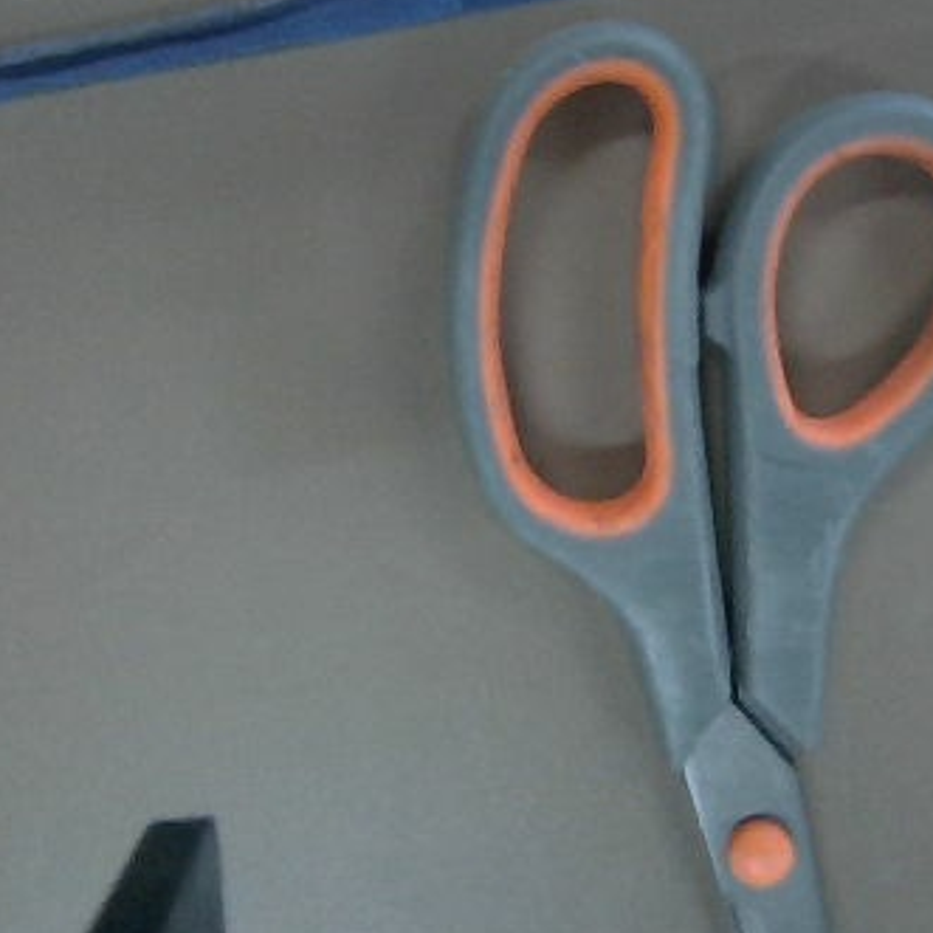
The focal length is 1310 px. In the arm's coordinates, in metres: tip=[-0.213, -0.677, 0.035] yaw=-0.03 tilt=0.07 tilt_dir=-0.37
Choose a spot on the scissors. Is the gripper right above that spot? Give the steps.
Scissors: at (737, 706)
Spot straight below the gripper: (578, 720)
Gap right in the picture ≈ 0.023 m
Gap up in the picture ≈ 0.002 m
Picture right, in the arm's axes = (cos(yaw), sin(yaw)) = (cos(-0.03), sin(-0.03)) = (1.000, -0.030)
Picture up, in the arm's axes = (-sin(yaw), cos(yaw)) = (0.030, 1.000)
Move = gap right × picture right + gap up × picture up = 0.023 × (1.000, -0.030) + 0.002 × (0.030, 1.000) = (0.023, 0.001) m
New position = tip + move = (-0.213, -0.677) + (0.023, 0.001) = (-0.190, -0.676) m
Distance to move = √(0.023² + 0.001²) = 0.023 m
Lined up (within 0.02 m)? 0.023 ≥ 0.02, so no
